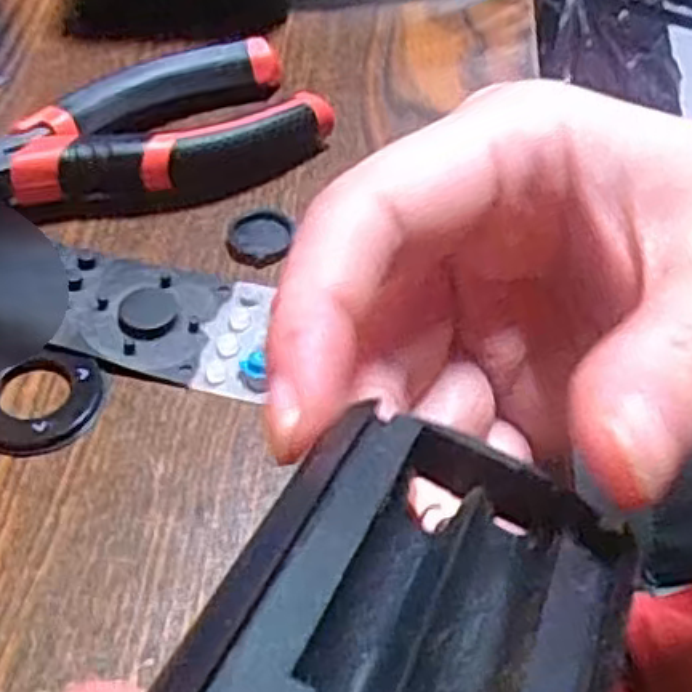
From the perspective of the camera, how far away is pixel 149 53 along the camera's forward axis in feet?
1.081

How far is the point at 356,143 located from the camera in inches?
11.83

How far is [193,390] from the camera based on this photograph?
0.237 m

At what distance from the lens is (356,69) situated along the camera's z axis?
1.064 ft

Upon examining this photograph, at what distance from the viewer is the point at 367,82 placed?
12.55 inches

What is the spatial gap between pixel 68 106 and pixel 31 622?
0.157m

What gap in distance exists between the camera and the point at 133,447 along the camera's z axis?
0.225 m

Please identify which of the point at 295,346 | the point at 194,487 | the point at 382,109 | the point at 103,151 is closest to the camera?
the point at 295,346

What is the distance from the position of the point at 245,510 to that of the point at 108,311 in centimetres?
7.0

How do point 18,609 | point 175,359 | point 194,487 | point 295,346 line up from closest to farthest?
point 295,346
point 18,609
point 194,487
point 175,359

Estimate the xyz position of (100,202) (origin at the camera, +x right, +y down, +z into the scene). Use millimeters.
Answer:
(-72, -42, 274)

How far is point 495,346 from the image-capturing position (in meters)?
0.169

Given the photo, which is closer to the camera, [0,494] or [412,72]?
[0,494]

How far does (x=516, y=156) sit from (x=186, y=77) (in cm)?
17.8

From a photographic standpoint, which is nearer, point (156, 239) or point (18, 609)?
point (18, 609)

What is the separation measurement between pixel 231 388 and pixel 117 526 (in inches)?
1.80

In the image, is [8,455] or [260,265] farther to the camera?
[260,265]

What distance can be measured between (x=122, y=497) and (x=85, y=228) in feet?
0.302

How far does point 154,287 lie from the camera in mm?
256

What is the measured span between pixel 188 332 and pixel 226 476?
0.045 metres

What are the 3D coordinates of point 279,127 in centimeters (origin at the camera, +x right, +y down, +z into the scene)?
(-2.0, -6.4, 28.1)

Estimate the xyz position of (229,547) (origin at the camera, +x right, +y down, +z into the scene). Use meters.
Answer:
(-0.026, 0.044, 0.209)

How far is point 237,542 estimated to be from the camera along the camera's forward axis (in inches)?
8.29
